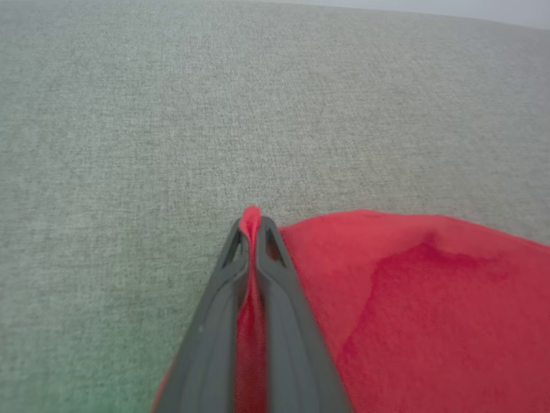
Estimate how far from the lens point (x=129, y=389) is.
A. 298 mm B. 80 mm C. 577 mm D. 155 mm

B

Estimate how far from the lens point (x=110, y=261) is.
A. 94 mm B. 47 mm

A

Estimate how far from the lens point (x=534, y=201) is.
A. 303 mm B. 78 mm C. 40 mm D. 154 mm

D

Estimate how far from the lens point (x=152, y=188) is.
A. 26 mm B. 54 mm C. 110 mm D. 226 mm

C

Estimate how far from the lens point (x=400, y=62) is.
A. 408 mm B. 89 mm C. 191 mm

C

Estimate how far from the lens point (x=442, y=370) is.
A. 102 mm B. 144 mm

A

